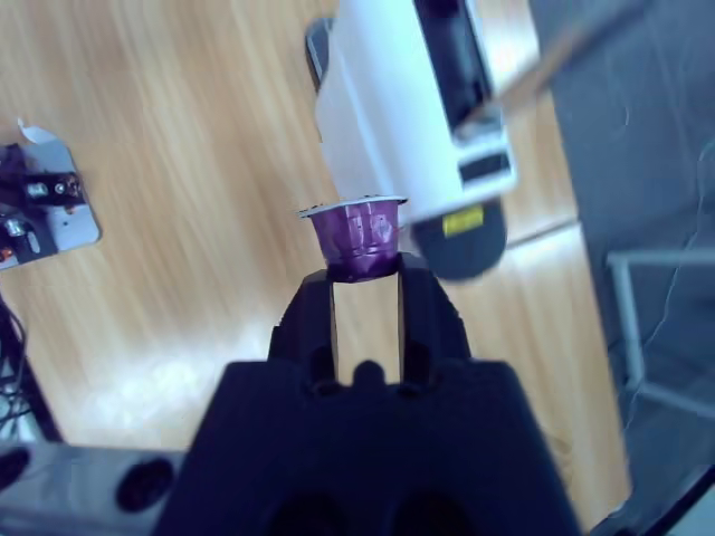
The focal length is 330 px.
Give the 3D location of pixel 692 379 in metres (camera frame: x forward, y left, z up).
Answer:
(2.021, -2.038, -0.597)

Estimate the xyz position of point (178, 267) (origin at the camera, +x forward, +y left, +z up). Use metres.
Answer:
(0.384, 0.218, 0.019)

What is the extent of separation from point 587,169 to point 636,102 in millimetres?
556

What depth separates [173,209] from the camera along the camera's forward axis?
14.96 inches

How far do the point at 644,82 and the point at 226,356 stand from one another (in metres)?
2.46

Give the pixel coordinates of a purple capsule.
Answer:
(355, 237)

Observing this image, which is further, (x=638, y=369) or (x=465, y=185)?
(x=638, y=369)

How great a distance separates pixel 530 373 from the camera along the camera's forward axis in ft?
1.87

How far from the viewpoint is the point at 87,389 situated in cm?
35.8

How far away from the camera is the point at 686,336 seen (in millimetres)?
1989

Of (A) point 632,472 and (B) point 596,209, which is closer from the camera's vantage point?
(B) point 596,209

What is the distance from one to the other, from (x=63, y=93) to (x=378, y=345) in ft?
1.53

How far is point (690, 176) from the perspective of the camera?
6.456ft

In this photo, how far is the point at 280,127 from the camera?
1.368 ft

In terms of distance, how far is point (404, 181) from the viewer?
0.29 metres

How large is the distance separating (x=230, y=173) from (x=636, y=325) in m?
2.05

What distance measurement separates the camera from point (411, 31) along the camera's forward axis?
24.3cm

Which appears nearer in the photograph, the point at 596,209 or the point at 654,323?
the point at 596,209
